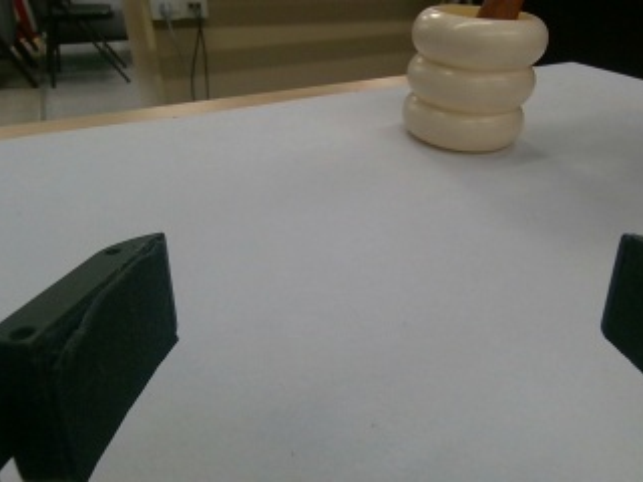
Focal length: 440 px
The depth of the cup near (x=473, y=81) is 12.6in.
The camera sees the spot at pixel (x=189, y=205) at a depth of 11.0in.
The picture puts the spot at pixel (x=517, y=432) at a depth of 6.0in.
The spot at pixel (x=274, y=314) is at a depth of 7.9in.
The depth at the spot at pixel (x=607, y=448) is 5.8in.
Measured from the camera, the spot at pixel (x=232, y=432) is 6.1in away.
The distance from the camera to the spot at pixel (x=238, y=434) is 6.0in.
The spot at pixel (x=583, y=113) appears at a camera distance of 17.8in.
